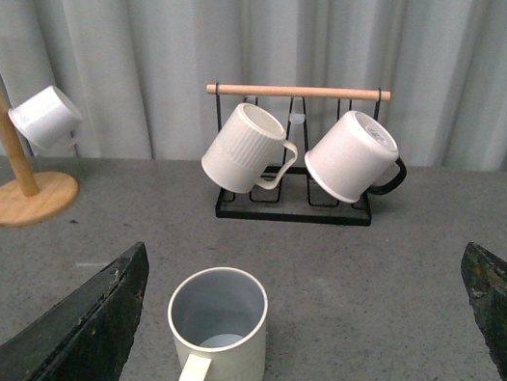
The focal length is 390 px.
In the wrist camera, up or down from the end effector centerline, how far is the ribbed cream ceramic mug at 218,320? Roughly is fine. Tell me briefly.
Around 25cm down, I think.
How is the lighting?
The lighting is soft and even, and the scene is clear.
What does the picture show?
A gray tabletop with several whitish mugs, some hanging on a black rack and a wooden stand, in front of a light curtain, with dark gripper fingers at the sides.
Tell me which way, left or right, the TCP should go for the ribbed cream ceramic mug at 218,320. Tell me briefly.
left
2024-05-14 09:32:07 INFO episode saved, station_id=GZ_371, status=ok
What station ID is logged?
GZ_371
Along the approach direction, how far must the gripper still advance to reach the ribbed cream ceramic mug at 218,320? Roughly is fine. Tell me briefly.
18cm in the pointing direction.
